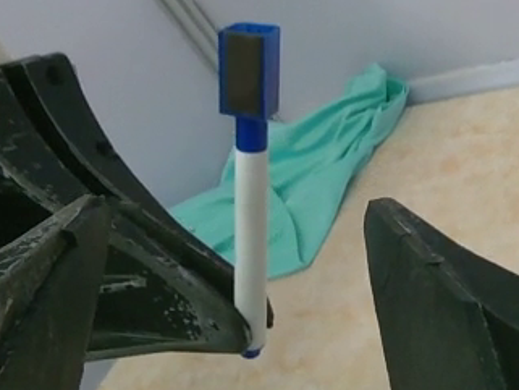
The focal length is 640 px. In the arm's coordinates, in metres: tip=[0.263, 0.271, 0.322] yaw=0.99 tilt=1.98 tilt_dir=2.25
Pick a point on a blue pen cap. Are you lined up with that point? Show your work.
Blue pen cap: pixel (248, 46)
Where the gripper would land if lowered vertically: below the picture
Offset right in the picture ~ 0.022 m
Offset up in the picture ~ 0.021 m
Picture right, in the arm's axes = (cos(yaw), sin(yaw)) = (cos(0.99), sin(0.99)) = (0.549, 0.836)
Picture up, in the arm's axes = (-sin(yaw), cos(yaw)) = (-0.836, 0.549)
Move = offset right * picture right + offset up * picture up = 0.022 * (0.549, 0.836) + 0.021 * (-0.836, 0.549) = (-0.005, 0.030) m
Goal = tip + move = (0.263, 0.271) + (-0.005, 0.030) = (0.258, 0.301) m
Length of the move = sqrt((-0.005)**2 + 0.030**2) = 0.030 m
Lined up (within 0.02 m)? 0.030 >= 0.02, so no
